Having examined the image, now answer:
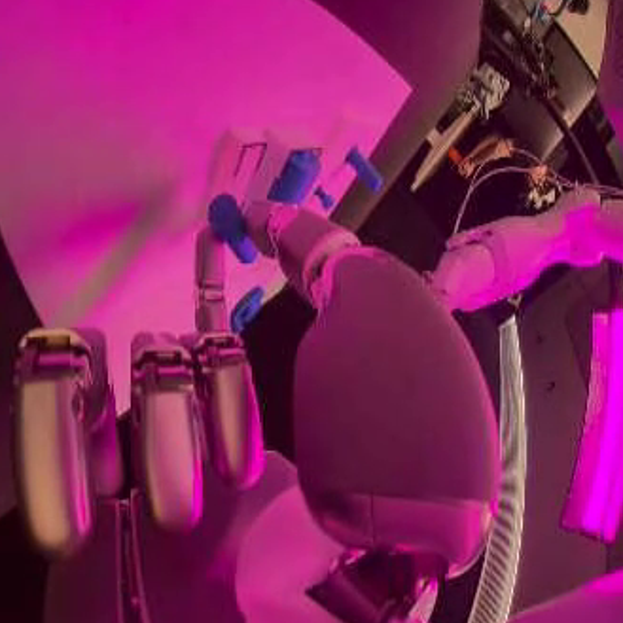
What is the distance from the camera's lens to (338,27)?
0.116 meters

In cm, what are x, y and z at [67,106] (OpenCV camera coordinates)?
(-7.5, -5.4, 4.6)

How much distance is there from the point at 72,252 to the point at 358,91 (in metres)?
0.223

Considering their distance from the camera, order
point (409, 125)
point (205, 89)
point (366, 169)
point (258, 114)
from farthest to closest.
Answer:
point (409, 125), point (366, 169), point (258, 114), point (205, 89)

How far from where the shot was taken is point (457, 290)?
39.8 cm

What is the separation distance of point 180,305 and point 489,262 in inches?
18.18

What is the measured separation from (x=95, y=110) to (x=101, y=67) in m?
0.013

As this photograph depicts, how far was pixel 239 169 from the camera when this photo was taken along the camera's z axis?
0.127 m

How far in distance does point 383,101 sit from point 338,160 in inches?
3.04

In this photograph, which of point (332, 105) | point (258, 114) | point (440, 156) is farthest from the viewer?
point (440, 156)

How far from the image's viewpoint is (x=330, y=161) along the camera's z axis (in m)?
0.233

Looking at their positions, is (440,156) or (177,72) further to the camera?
(440,156)

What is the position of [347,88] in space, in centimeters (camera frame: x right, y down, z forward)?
(3.3, -13.7, 17.0)

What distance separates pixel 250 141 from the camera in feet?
0.394

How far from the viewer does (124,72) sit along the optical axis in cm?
5.6

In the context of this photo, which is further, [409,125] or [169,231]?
[409,125]

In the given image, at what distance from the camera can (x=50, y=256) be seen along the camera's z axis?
0.233 feet

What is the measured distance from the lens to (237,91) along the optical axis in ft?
0.337

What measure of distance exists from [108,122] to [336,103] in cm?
16.1

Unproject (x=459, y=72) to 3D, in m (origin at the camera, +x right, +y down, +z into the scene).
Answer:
(0.325, -0.382, 0.403)

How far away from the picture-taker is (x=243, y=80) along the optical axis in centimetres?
10.0

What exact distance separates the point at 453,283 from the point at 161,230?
42.2 centimetres

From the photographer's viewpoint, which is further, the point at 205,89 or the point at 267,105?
the point at 267,105
